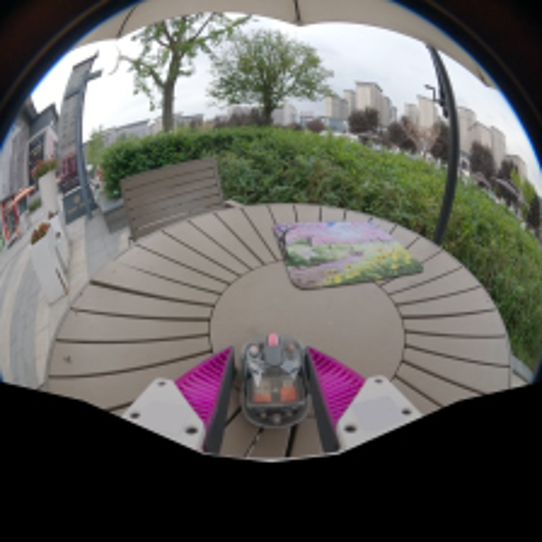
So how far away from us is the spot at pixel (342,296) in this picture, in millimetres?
286 millimetres
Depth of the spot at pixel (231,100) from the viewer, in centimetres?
441.2 centimetres
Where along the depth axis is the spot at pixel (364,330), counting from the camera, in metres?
0.236 metres
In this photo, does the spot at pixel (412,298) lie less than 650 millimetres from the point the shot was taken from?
yes
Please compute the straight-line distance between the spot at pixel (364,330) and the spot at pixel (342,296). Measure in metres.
0.064 metres
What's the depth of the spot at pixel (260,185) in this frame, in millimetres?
2341 millimetres
